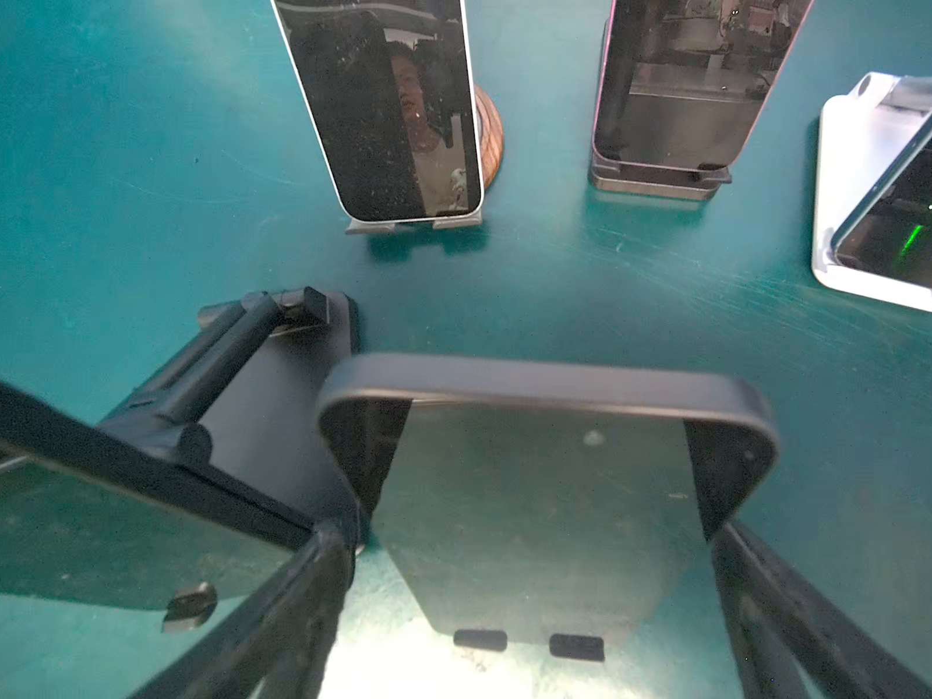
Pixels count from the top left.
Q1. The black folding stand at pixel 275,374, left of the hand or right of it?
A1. Left

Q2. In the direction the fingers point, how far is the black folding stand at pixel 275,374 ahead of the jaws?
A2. Roughly 0.100 m

